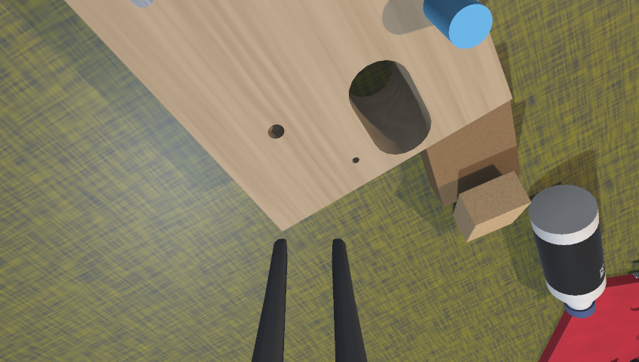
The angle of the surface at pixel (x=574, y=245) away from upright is 76°.
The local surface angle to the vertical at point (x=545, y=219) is 0°.
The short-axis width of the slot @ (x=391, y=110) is 4 centimetres.
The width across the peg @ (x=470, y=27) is 2 centimetres.
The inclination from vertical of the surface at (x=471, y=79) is 90°.
